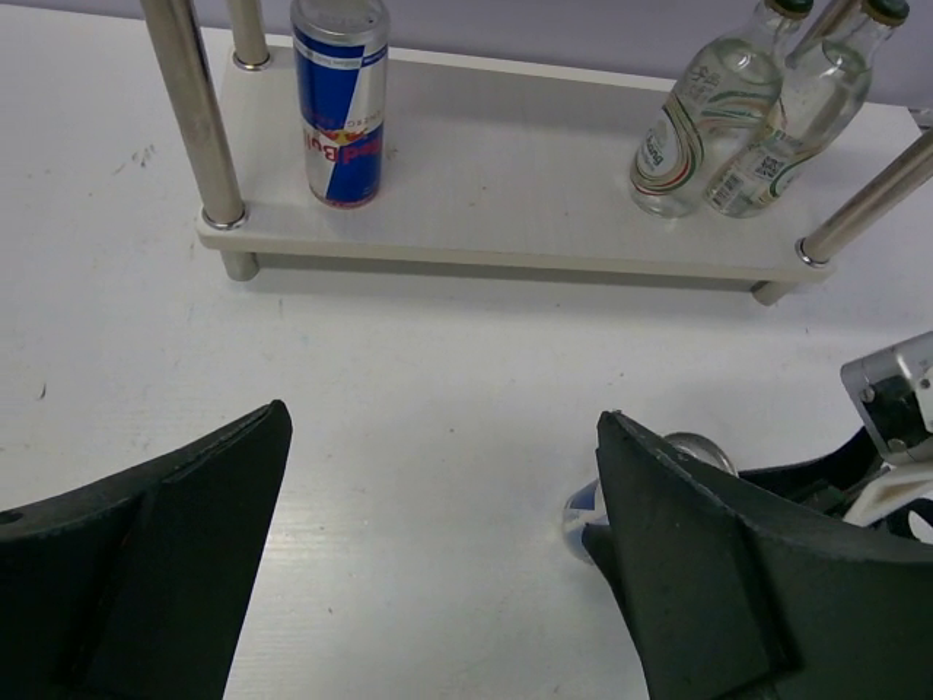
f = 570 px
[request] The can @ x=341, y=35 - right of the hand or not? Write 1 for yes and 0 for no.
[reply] 0
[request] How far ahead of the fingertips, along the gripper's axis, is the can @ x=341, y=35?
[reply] Approx. 0.235m.
